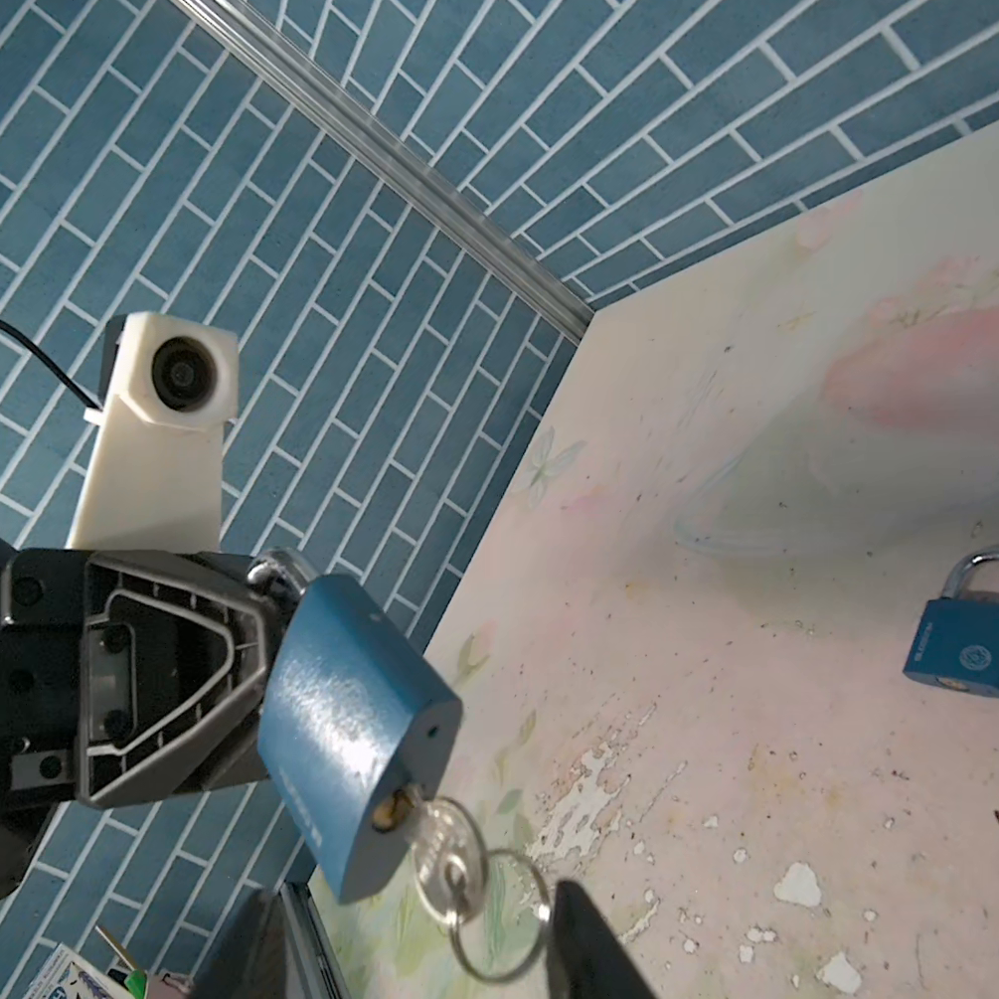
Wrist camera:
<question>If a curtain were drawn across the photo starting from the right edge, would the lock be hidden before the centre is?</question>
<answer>yes</answer>
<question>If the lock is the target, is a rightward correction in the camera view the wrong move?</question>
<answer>no</answer>
